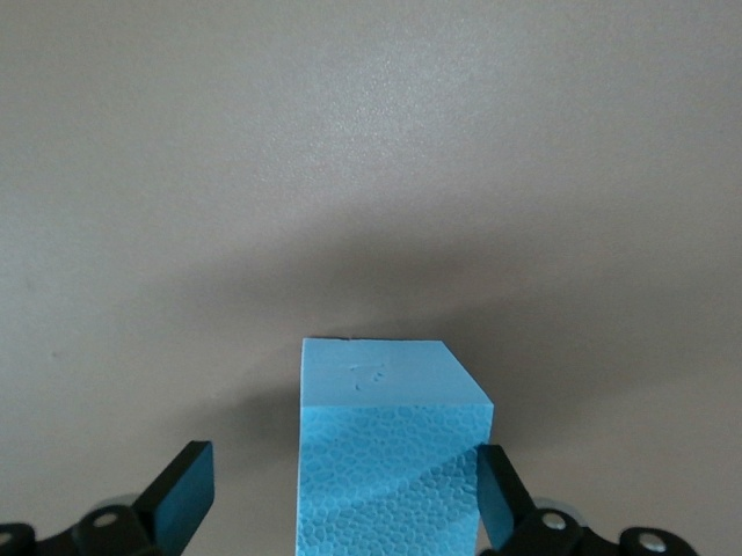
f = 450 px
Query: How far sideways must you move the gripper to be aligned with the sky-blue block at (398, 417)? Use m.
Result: 0.018 right
